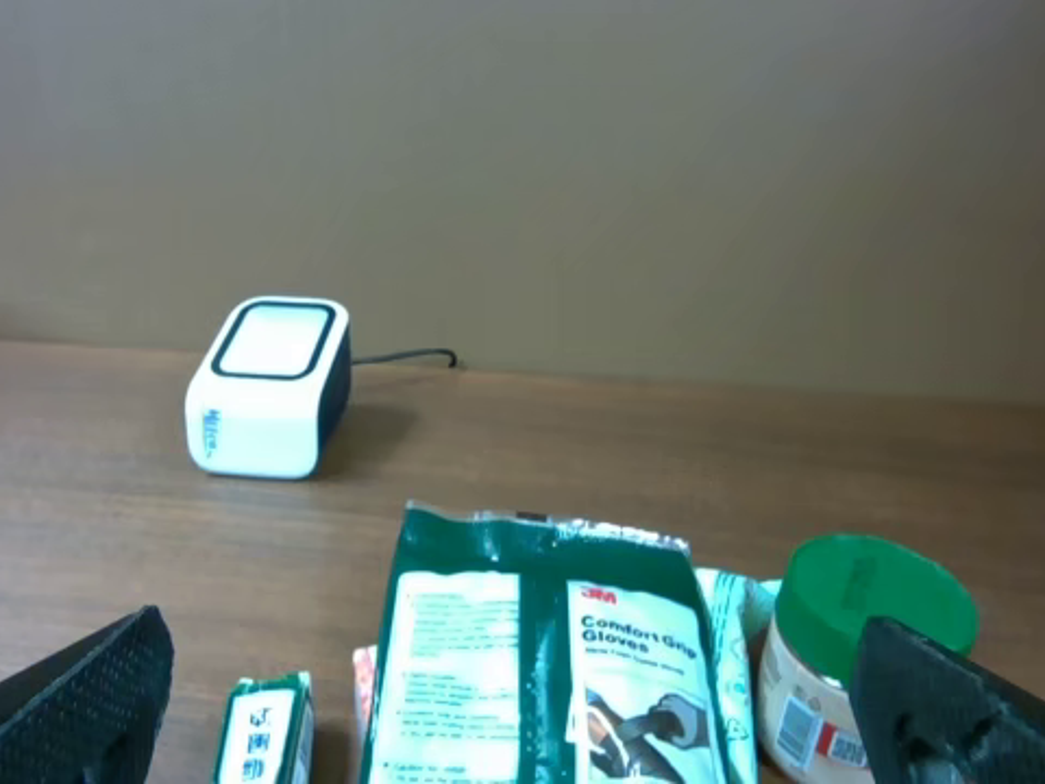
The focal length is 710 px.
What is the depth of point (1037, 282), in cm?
55.8
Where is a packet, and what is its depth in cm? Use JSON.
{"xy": [545, 682], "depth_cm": 25.7}
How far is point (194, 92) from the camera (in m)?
0.566
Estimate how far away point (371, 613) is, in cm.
35.9
